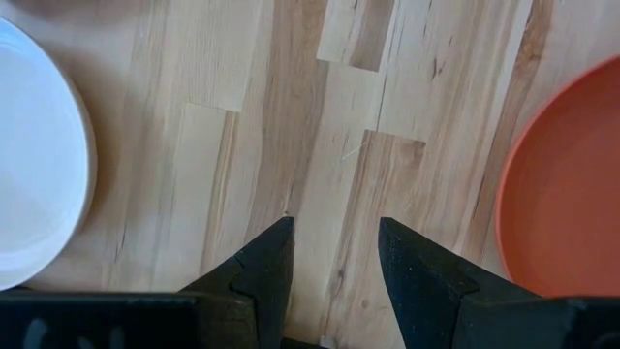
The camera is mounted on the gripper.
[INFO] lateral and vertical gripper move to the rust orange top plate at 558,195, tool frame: 15.5 cm right, 2.7 cm down
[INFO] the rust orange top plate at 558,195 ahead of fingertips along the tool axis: 9.5 cm
